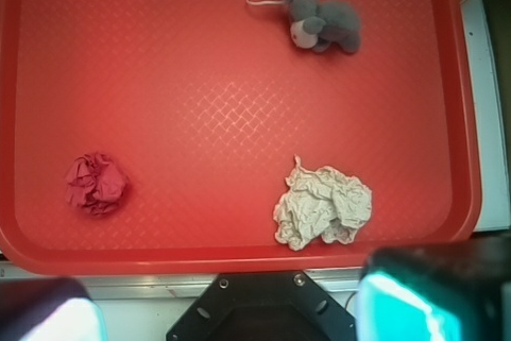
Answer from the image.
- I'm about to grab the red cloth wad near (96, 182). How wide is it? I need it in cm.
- 5.1 centimeters
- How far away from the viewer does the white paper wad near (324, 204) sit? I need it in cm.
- 30.0 centimeters
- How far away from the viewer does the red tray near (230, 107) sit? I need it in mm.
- 317 millimeters
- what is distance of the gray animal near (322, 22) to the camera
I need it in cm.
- 30.2 centimeters
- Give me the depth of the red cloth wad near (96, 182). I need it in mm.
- 296 millimeters
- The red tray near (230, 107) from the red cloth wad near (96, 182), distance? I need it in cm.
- 13.3 centimeters
